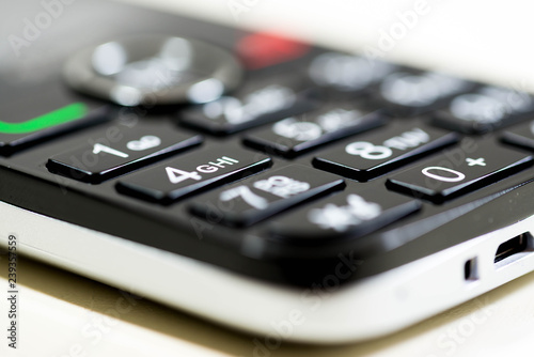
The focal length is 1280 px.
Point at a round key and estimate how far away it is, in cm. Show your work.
Position in the image: (154, 72)
Edge pixels: (64, 72), (239, 72)
Span in the image = 239 − 64 = 175 px
Real span ≈ 1.8 cm
Depth = focal length × real span ÷ span in the image = 1280 × 1.8 ÷ 175 = 13.2 cm
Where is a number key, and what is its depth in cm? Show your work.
Position in the image: (120, 151)
Edge pixels: (48, 169), (199, 136)
Span in the image = √((199 − 48)² + (169 − 136)²) = 155 px
Real span ≈ 1.3 cm
Depth = focal length × real span ÷ span in the image = 1280 × 1.3 ÷ 155 = 10.7 cm
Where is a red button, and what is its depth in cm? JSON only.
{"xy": [268, 49], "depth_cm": 14.3}
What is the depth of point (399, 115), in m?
0.121
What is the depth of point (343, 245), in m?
0.094
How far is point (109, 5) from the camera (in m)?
0.151
